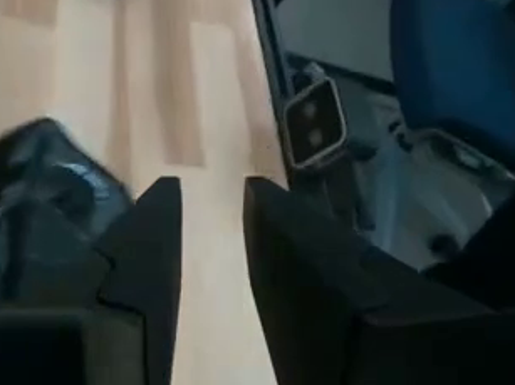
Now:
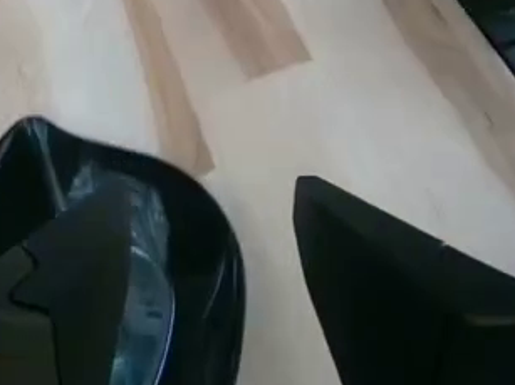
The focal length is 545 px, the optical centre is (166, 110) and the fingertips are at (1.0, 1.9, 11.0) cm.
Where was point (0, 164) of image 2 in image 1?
[36, 147]
